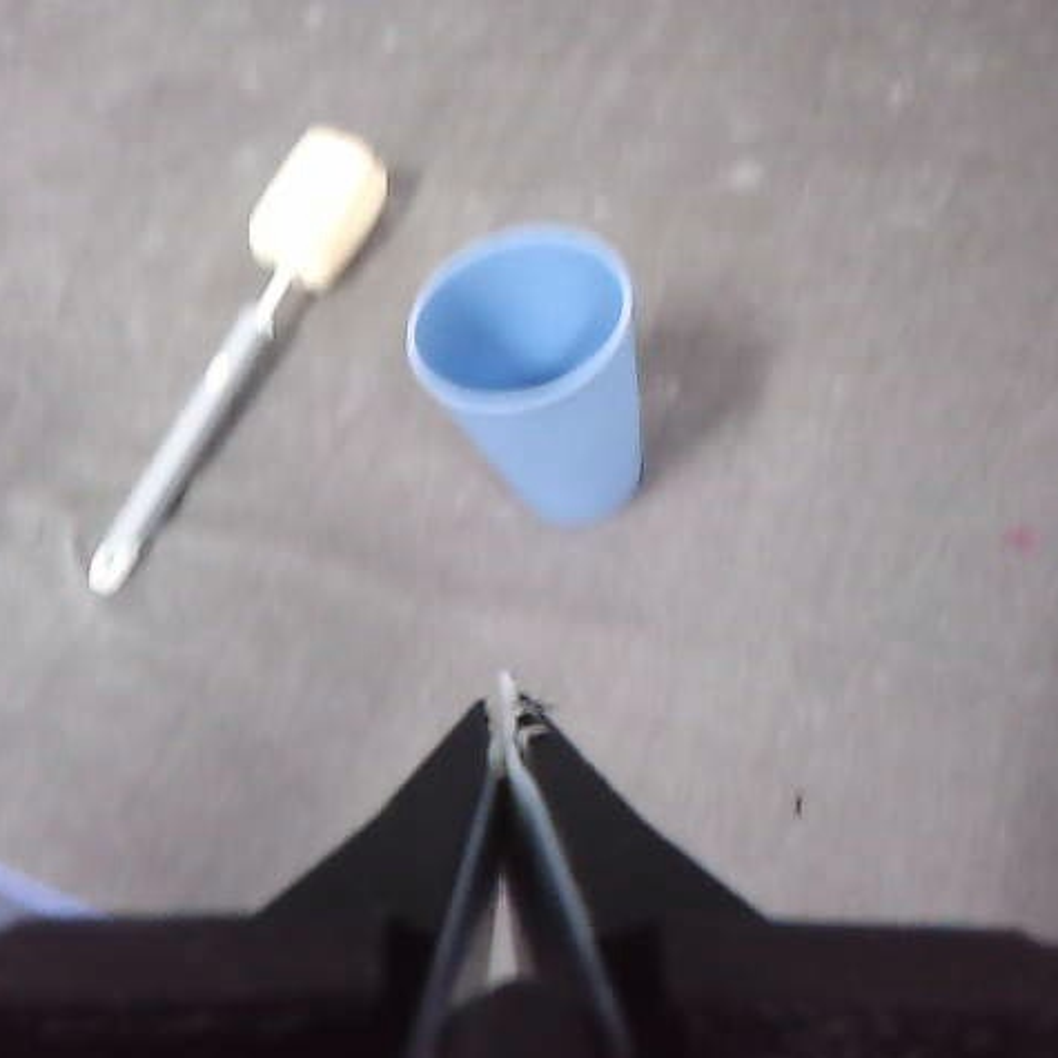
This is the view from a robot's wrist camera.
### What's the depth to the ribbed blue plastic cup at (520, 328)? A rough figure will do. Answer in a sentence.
The distance between the lens and the ribbed blue plastic cup at (520, 328) is 41 centimeters.

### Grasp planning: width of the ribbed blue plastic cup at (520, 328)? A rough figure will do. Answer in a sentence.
The breadth of the ribbed blue plastic cup at (520, 328) is about 7 centimeters.

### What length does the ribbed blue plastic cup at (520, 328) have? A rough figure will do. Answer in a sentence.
The physical length of the ribbed blue plastic cup at (520, 328) comes to roughly 11 centimeters.

